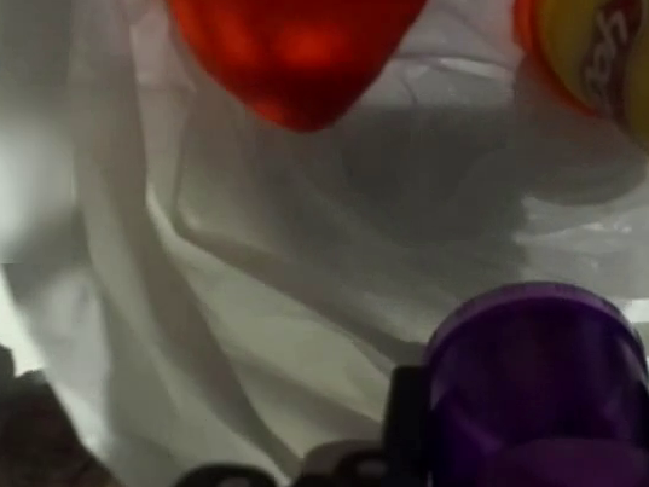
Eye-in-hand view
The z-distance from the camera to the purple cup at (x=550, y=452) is 4.9 in.
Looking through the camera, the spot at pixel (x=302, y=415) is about 7.6 in away.
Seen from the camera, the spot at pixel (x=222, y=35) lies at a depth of 5.5 in.
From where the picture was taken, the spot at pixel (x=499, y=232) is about 7.8 in away.
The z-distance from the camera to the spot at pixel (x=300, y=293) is 7.4 in.
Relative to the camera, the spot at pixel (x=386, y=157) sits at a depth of 7.4 in.
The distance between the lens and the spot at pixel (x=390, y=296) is 7.6 in.
